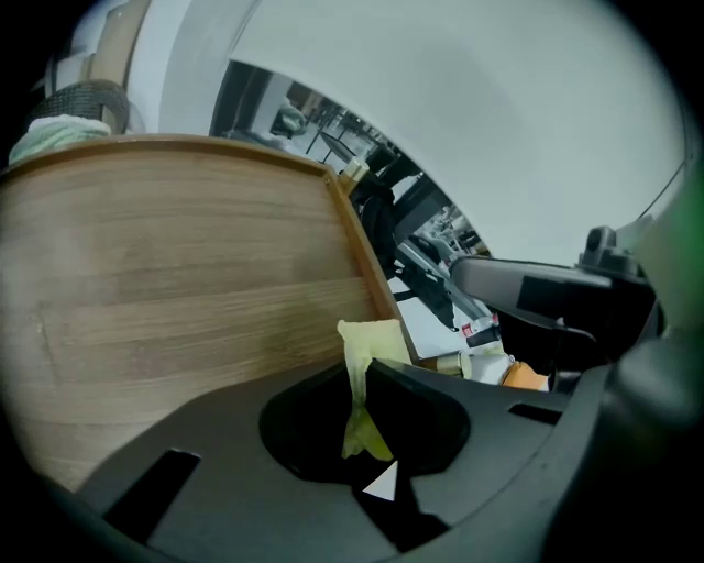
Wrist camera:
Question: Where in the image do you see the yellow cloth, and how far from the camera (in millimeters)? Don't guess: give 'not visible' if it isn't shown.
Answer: (371, 343), 111 millimeters

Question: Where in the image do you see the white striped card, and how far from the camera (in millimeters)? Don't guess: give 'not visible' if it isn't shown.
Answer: not visible

